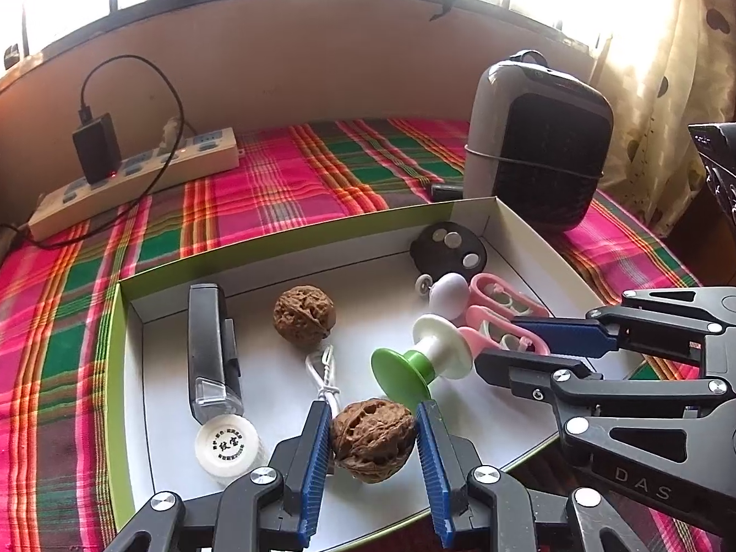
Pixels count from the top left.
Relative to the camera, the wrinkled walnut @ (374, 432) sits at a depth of 10.1cm.
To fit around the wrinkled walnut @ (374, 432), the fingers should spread 2.7cm.
